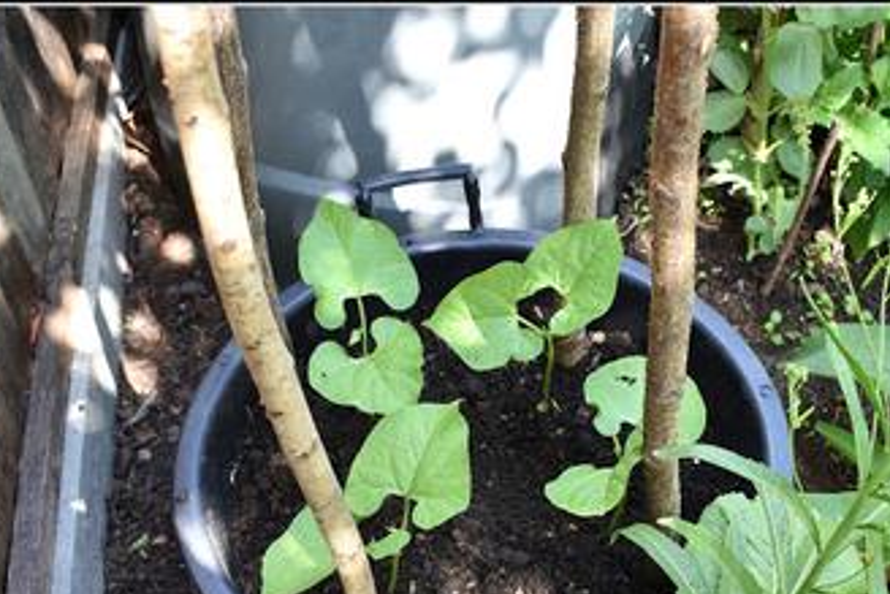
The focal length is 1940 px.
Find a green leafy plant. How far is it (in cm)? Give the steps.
Location: (362, 278)
Endpoints: (340, 204), (381, 413)
Span in pixels = √((381 - 340)² + (413 - 204)²) = 213 px
Physical span ≈ 15.8 cm
Depth = focal length · physical span / span in pixels = 1940 · 15.8 / 213 = 143.9 cm
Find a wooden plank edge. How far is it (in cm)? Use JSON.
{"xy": [80, 527], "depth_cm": 160.4}
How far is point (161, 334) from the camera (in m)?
1.803
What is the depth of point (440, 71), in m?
1.616
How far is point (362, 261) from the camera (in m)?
1.453
